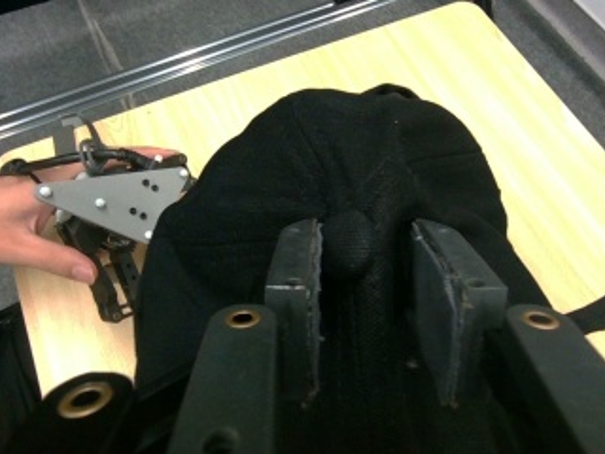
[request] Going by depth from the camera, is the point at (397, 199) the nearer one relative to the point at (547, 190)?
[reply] Yep
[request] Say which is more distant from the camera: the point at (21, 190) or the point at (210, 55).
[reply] The point at (210, 55)
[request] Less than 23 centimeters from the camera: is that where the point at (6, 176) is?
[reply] Nope
